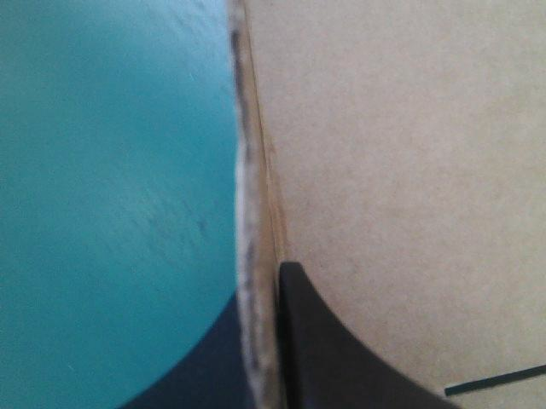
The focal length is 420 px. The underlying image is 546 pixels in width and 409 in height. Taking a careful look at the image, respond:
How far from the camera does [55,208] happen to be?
12.15 inches

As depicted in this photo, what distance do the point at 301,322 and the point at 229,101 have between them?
7.63 inches

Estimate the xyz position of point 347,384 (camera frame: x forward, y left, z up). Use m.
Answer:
(0.063, -0.012, -0.030)

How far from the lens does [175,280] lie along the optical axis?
274 millimetres

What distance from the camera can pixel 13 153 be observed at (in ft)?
1.049

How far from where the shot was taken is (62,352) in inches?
12.15

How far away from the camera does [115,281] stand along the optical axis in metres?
0.290

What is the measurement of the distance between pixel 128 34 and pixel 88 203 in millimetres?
119

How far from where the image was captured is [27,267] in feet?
1.047

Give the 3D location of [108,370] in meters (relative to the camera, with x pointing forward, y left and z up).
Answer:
(0.295, 0.111, -0.130)

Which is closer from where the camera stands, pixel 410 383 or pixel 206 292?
pixel 410 383

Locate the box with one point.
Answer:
(400, 170)

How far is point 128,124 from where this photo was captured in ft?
0.934

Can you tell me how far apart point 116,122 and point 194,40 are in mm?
78

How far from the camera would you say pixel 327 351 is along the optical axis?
7.4 cm

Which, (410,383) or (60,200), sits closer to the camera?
(410,383)
